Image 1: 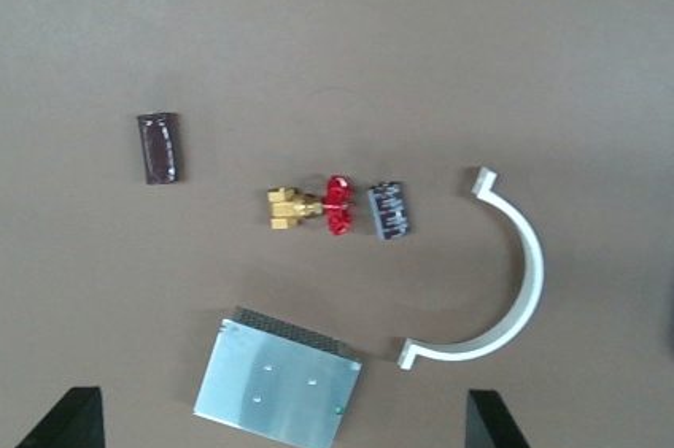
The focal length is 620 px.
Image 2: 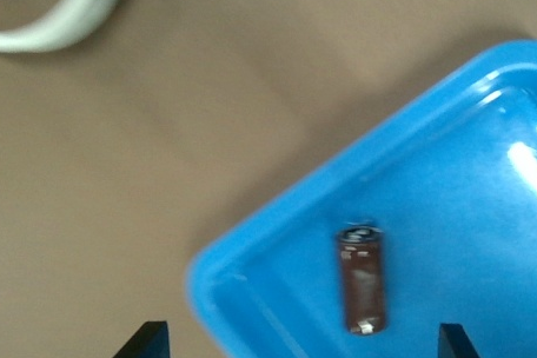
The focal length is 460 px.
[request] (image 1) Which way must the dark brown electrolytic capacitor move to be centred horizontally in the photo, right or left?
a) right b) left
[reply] a) right
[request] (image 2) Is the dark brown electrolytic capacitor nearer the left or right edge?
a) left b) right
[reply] b) right
